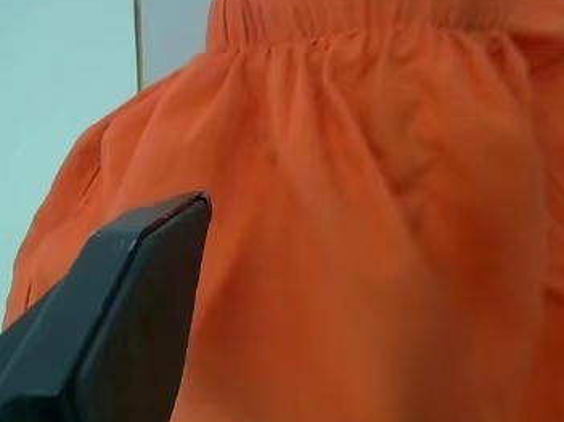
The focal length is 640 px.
estimated depth of point (122, 292) (centimeters)	7
depth margin point (386, 117) over point (159, 316) (centimeters)	7
sensor-to-point (354, 121) distance (centimeters)	15
camera-to-point (396, 122) distance (centimeters)	15
larger camera distance point (167, 297) or point (63, 414)	point (167, 297)
real distance point (396, 122) to point (167, 297) (centimeters)	8
